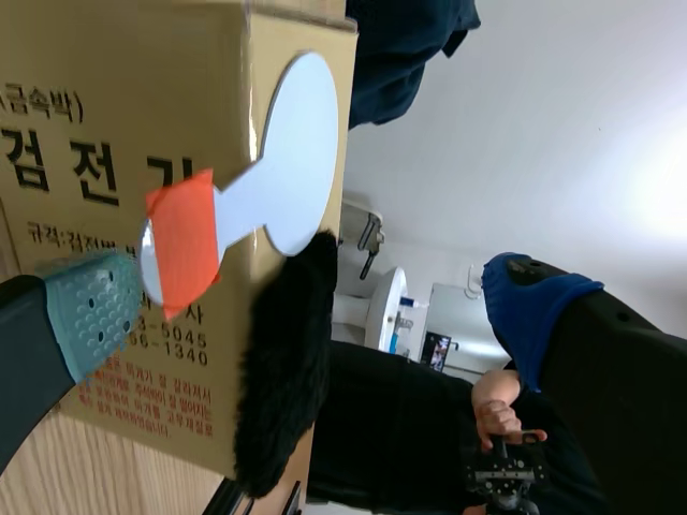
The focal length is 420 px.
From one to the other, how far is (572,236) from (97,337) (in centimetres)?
228.5

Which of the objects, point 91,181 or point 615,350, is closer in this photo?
point 615,350

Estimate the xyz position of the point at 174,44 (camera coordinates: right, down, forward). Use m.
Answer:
(-0.044, -0.053, 0.104)

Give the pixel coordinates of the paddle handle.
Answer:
[180,241]

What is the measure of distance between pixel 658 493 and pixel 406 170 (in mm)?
1931

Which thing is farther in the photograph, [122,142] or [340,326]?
[340,326]

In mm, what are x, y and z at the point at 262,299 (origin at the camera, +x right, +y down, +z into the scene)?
(-30, 15, 142)

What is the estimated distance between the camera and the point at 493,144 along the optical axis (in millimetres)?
1605

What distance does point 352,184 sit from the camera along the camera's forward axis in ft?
7.205

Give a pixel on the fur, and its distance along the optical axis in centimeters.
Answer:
(284, 366), 15.1 centimeters

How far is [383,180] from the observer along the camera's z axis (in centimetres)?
208.4

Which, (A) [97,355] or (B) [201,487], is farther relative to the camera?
(B) [201,487]

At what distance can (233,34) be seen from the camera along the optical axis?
0.102m

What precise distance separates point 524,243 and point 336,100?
7.552 ft

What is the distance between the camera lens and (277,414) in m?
0.156

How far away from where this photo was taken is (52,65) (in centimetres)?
11.4

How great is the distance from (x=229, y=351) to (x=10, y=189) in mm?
91

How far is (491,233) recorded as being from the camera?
7.433ft

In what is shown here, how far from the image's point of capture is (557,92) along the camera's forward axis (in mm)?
1298
